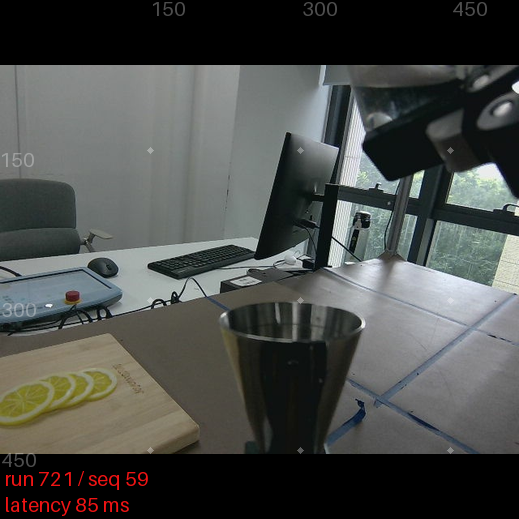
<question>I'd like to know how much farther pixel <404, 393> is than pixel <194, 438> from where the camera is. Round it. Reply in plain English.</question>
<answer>Around 14 centimetres, I think.</answer>
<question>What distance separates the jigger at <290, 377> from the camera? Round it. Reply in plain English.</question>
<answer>Approximately 11 centimetres.</answer>
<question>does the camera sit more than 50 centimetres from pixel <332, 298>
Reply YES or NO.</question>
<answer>YES</answer>
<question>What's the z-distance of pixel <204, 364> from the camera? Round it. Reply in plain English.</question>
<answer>I'd say 54 centimetres.</answer>
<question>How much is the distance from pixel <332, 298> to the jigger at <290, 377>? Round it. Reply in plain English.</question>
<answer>Somewhere around 77 centimetres.</answer>
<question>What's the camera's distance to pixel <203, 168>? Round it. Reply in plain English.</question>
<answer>Close to 244 centimetres.</answer>
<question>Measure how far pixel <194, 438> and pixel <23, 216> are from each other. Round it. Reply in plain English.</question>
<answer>About 187 centimetres apart.</answer>
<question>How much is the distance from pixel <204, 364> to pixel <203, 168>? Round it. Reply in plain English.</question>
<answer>Looks like 206 centimetres.</answer>
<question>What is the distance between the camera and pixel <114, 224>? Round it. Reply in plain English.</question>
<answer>The depth is 264 centimetres.</answer>
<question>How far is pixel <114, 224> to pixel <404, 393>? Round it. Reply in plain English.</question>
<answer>About 247 centimetres.</answer>
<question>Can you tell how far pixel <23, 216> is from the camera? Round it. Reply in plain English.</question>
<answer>Approximately 185 centimetres.</answer>
